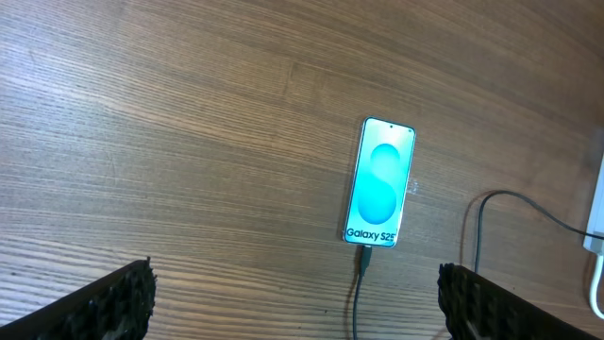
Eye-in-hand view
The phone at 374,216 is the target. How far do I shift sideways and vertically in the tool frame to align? 8.4 centimetres right and 13.2 centimetres down
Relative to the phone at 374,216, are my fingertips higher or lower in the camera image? Lower
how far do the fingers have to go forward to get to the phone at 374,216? Roughly 22.6 centimetres
